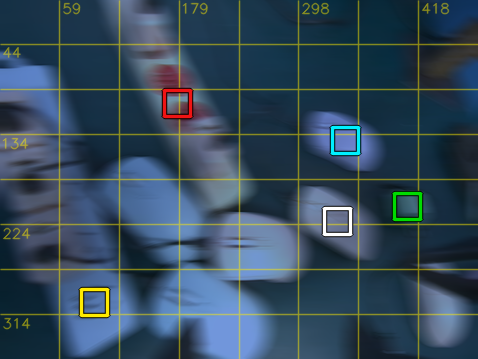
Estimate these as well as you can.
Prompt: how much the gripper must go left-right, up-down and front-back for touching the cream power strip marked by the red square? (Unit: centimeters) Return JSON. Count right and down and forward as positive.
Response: {"right_cm": -9.8, "down_cm": -1.9, "forward_cm": 20.9}

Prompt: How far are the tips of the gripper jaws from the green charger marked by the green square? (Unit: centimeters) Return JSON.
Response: {"result_cm": 31.8}

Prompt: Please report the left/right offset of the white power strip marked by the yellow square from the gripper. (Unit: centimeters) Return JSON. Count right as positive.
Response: {"right_cm": -13.4}

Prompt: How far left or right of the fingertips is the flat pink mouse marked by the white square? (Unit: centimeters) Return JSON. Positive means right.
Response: {"right_cm": 7.3}

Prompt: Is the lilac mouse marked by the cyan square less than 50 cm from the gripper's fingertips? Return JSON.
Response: {"result": true}

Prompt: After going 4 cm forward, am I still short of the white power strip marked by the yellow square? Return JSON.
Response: {"result": true}

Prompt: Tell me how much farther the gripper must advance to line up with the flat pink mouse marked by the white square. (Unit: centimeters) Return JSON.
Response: {"result_cm": 18.7}

